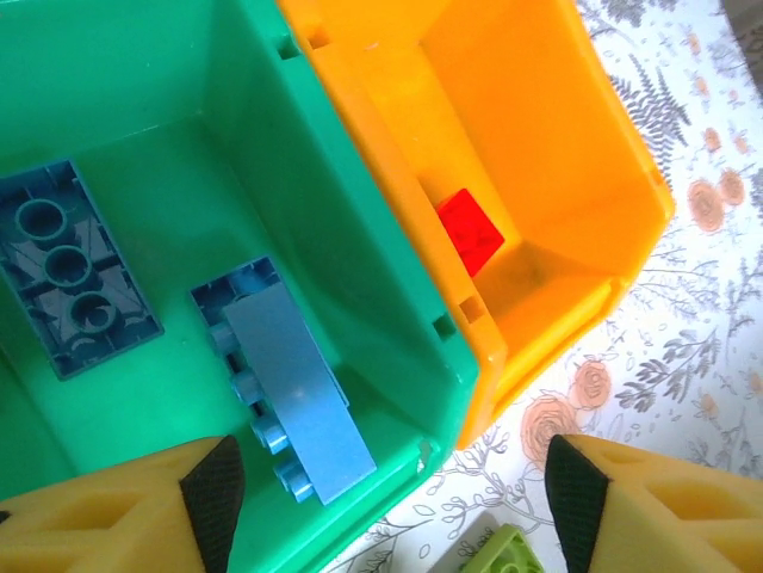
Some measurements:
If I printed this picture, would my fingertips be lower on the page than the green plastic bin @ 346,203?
yes
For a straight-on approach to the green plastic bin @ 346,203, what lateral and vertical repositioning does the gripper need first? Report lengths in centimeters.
1.3 to the left and 3.6 up
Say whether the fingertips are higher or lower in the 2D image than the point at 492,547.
higher
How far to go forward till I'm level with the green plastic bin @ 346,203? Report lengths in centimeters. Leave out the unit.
5.8
